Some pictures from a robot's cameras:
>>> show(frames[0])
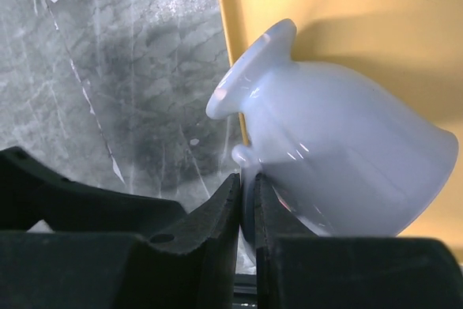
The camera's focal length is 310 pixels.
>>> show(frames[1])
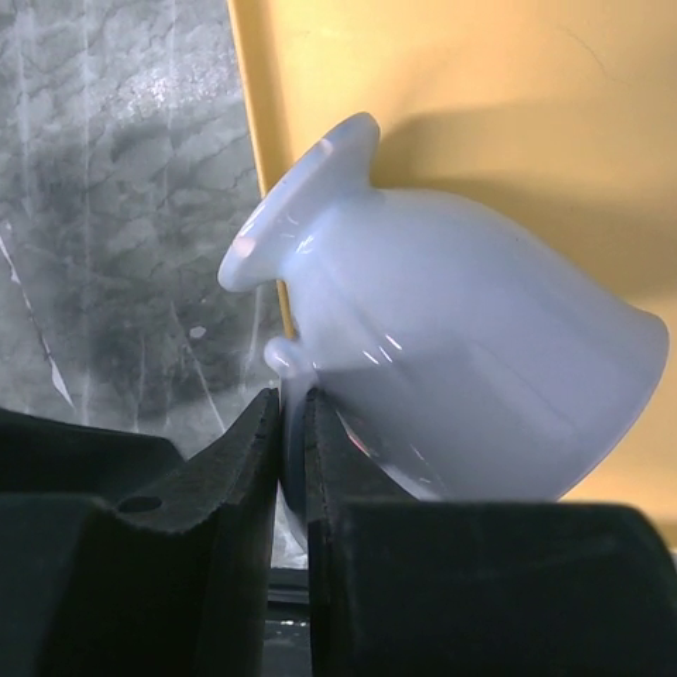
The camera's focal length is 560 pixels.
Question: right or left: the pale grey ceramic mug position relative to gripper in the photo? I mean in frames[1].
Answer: Right.

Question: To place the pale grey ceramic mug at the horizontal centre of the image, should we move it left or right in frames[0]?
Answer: Left.

